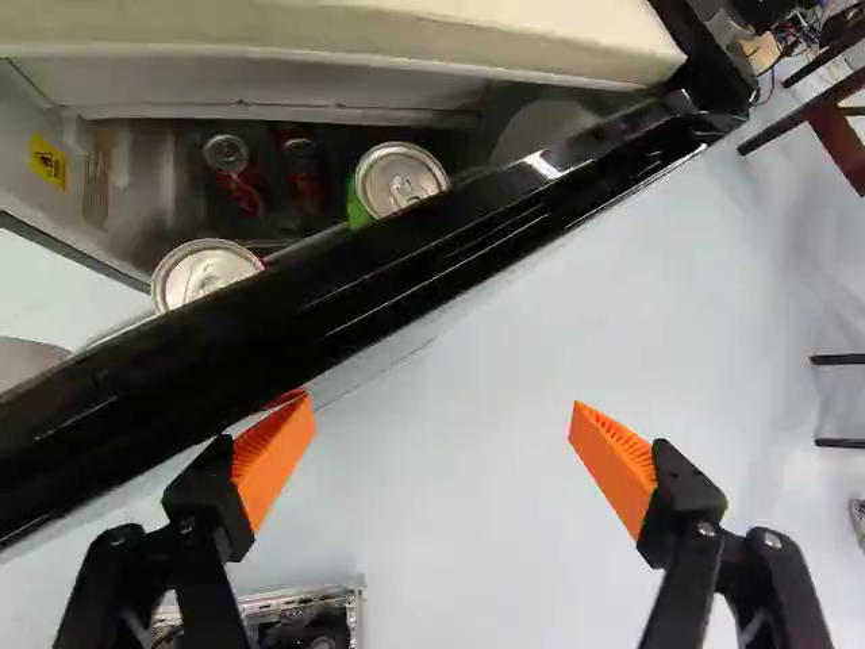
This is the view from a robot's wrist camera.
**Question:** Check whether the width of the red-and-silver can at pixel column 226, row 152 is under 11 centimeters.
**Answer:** Yes

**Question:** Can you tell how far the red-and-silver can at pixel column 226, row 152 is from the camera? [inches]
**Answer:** 15.3 inches

